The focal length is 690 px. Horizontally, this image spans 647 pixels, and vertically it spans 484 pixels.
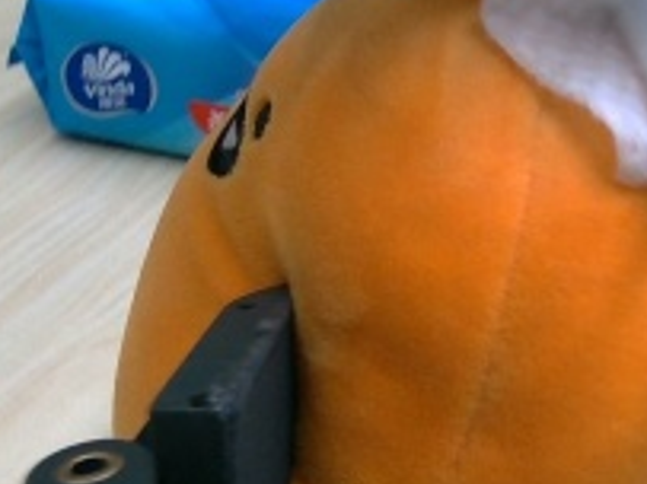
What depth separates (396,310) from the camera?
75 millimetres

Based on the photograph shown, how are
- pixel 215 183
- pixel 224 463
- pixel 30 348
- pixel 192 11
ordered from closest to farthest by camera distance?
1. pixel 224 463
2. pixel 215 183
3. pixel 30 348
4. pixel 192 11

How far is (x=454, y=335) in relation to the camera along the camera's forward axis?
0.239ft

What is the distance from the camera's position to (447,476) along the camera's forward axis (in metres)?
0.074

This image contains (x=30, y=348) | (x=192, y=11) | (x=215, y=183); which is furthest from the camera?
(x=192, y=11)

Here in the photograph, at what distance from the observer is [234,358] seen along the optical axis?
0.074 metres

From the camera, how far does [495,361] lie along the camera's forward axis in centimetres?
7.2

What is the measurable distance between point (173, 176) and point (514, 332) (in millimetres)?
229

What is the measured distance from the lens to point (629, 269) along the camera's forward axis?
73 millimetres

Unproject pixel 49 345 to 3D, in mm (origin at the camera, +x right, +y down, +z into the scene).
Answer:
(-79, 31, 215)

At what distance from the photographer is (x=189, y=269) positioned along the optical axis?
0.104 metres

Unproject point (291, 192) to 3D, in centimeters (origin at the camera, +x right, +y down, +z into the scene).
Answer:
(-0.3, -0.6, 8.5)

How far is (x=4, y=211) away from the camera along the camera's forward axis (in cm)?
26.5

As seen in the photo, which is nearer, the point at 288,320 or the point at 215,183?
the point at 288,320

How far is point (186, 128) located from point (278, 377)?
0.214m

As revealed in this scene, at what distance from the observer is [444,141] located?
0.248 feet

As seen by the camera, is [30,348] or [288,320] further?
[30,348]

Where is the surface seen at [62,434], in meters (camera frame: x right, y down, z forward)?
(-0.068, 0.051, 0.190)

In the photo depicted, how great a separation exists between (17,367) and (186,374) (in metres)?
0.156

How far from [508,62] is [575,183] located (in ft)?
0.051

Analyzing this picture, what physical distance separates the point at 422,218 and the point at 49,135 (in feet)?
0.870

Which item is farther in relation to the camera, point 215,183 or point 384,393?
point 215,183
